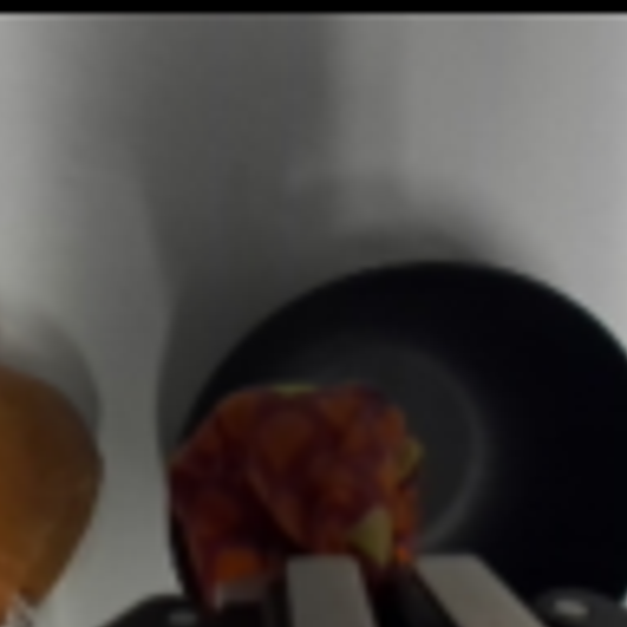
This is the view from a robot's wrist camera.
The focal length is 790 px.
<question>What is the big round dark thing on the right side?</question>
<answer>It looks like a black bowl or pan.</answer>
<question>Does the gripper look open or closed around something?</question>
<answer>Closed on a reddish patterned object</answer>
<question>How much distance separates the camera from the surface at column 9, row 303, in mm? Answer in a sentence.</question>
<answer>The surface at column 9, row 303 has a depth from the camera of 301 mm.</answer>
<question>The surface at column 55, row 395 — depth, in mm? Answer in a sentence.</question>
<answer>Along the camera's viewing axis, the surface at column 55, row 395 is 273 mm out.</answer>
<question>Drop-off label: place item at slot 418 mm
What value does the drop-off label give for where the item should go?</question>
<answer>418 mm</answer>
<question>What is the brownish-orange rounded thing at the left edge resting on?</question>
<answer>A pale grey surface</answer>
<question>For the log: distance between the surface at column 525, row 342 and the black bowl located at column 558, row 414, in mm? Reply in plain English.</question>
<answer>Straight-line distance, the surface at column 525, row 342 to the black bowl located at column 558, row 414: 35 mm.</answer>
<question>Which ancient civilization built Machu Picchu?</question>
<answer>The Inca</answer>
